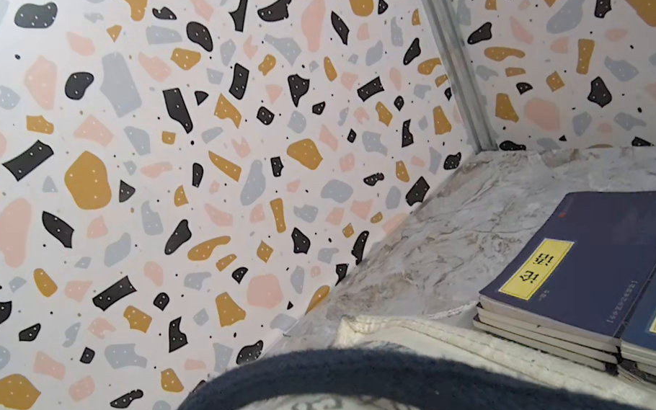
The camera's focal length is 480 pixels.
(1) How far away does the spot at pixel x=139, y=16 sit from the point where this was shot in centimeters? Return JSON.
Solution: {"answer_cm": 59.9}
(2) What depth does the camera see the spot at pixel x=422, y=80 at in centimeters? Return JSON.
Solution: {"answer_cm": 89.0}
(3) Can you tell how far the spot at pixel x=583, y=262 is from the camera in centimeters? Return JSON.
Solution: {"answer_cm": 51.0}
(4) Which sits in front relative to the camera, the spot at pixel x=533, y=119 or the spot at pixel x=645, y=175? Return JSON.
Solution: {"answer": "spot at pixel x=645, y=175"}
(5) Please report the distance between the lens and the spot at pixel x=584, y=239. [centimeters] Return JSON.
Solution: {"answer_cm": 53.4}
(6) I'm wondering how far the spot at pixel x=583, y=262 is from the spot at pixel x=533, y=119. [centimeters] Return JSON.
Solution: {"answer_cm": 43.9}
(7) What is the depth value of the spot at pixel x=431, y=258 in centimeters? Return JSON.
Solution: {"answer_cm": 71.4}
